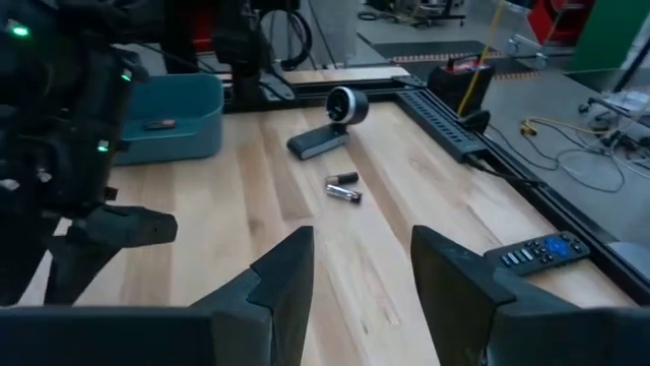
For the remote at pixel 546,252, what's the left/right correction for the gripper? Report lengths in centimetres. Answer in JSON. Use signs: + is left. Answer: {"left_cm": -24.8}
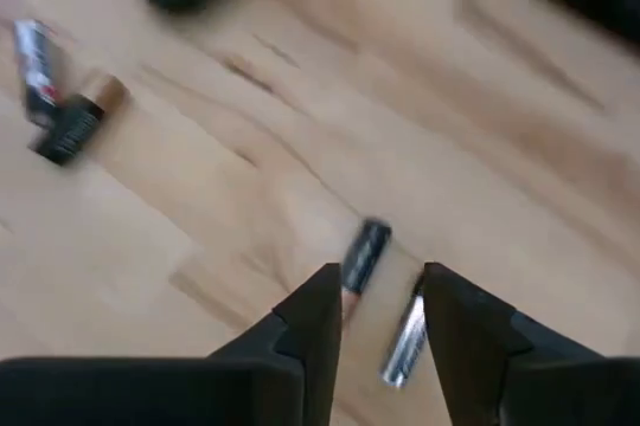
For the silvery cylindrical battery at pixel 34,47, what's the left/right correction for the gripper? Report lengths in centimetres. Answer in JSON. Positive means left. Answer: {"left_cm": 15.9}
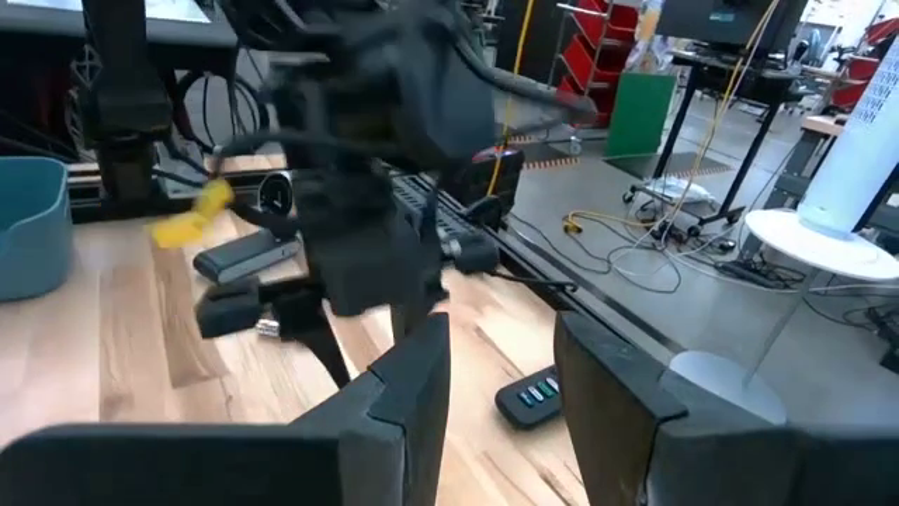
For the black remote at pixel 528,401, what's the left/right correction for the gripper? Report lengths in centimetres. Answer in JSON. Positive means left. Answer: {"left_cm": -4.6}
